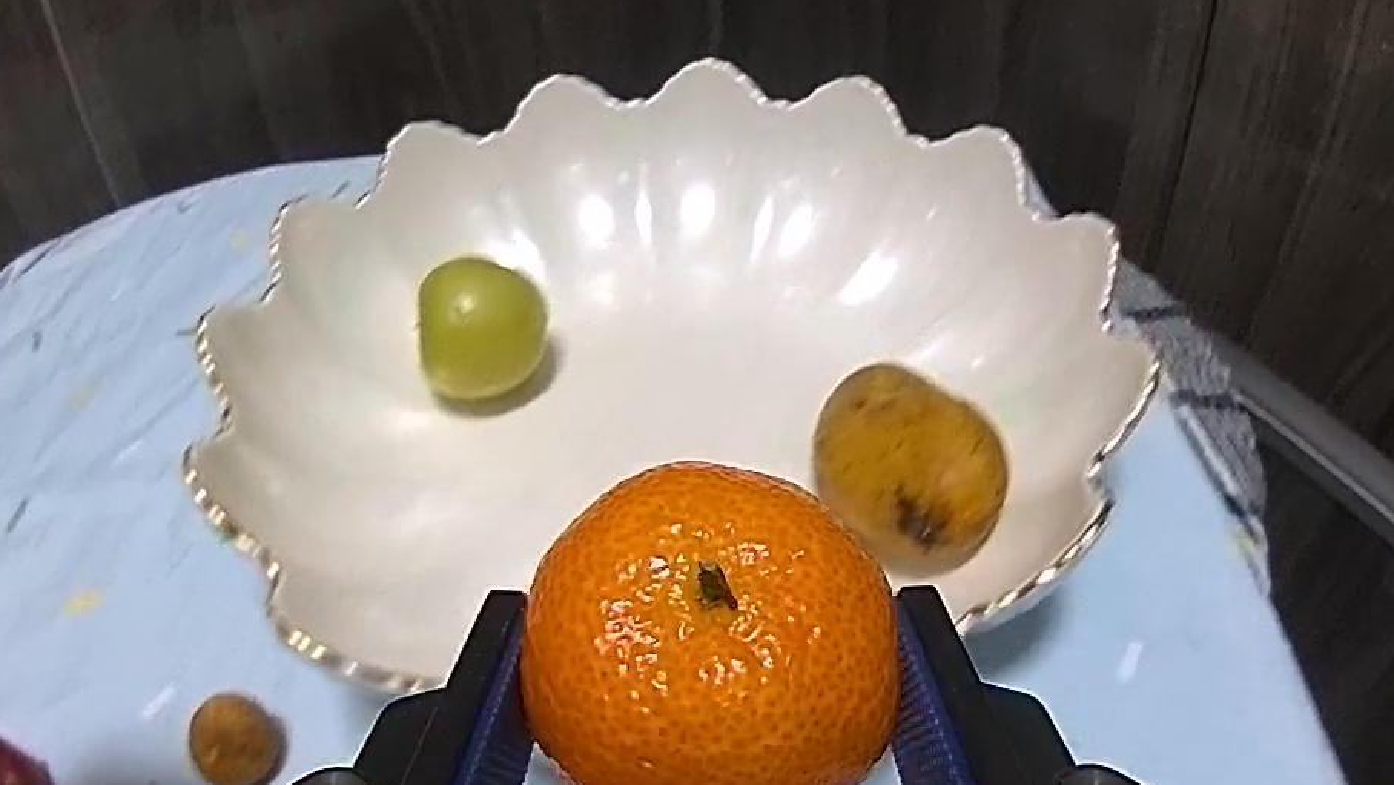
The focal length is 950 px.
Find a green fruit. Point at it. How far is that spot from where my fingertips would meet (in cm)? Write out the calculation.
Where the fingertips would meet: pixel (718, 623), depth ~ 12.9 cm
Green fruit: pixel (478, 314), depth ~ 30.1 cm
Forward = object depth - fingertip depth = 30.1 - 12.9 = 17.2 cm
Right of the fingertips ~ -7.6 cm
Down from the fingertips ~ -5.2 cm
Straight-line distance = sqrt(forward**2 + right**2 + down**2) = sqrt(17.2**2 + (-7.6)**2 + (-5.2)**2) = 19.5 cm
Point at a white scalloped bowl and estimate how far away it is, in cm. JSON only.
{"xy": [725, 245], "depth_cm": 37.2}
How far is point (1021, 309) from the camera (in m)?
0.303
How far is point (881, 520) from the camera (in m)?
0.247
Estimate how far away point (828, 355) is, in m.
0.338
